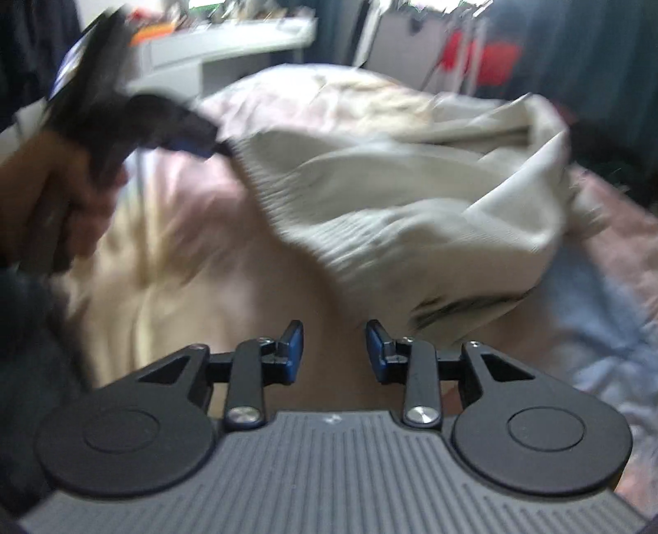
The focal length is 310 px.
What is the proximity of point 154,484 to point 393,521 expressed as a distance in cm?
3.9

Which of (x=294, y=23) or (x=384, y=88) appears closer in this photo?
(x=384, y=88)

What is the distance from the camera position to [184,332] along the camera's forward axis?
0.738 ft

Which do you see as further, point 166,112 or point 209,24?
point 209,24

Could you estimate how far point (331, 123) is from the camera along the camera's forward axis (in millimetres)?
485

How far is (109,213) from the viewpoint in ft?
0.608

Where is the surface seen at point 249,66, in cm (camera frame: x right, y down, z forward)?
(-53.1, -124.4, 159.3)

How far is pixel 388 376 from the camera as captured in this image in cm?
9.3

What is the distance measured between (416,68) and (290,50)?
760 mm

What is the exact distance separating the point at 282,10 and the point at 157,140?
1.985 m

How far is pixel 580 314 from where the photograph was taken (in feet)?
0.753

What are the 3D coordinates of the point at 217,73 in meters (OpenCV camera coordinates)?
(-0.681, -1.112, 1.449)

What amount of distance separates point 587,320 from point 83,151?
0.462m

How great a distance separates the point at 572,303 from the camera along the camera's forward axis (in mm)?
239

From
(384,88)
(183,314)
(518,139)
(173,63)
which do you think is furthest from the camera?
(173,63)

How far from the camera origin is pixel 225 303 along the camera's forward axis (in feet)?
0.785

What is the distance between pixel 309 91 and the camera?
565mm

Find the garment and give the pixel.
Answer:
[411,197]
